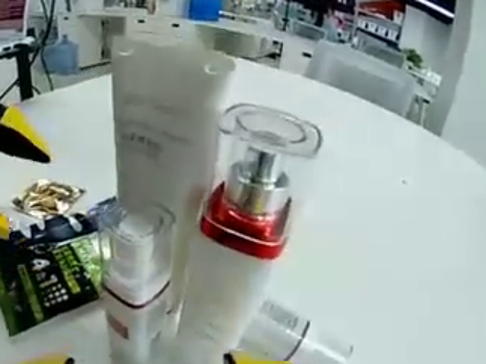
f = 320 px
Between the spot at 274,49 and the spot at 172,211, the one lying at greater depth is the spot at 274,49.
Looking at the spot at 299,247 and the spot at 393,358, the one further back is the spot at 299,247.
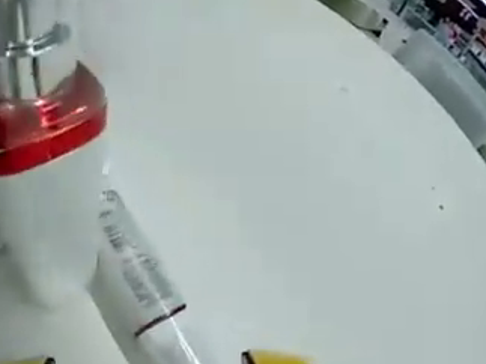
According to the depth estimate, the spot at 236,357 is seven inches from the camera.
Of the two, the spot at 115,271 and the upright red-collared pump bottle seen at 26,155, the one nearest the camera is the upright red-collared pump bottle seen at 26,155.
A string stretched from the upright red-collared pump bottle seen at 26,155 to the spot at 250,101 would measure eleven inches.
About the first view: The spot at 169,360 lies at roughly seven inches from the camera.
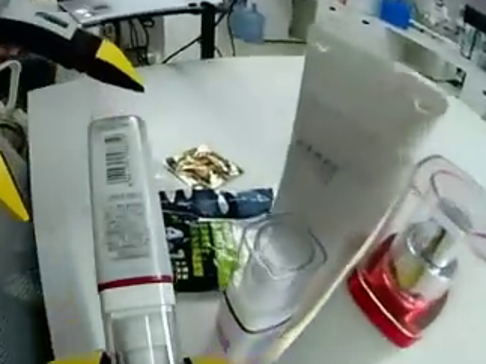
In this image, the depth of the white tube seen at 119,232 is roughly four inches.
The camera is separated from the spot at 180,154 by fourteen inches.
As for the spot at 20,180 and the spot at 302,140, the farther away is the spot at 20,180.
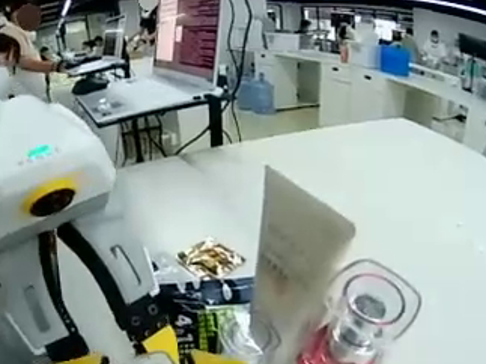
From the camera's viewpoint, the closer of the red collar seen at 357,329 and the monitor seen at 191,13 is the red collar.
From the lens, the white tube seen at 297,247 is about six inches away.
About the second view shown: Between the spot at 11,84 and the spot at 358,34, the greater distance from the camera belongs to the spot at 358,34.
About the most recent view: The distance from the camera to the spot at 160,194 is twenty inches.
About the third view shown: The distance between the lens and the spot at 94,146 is five inches.
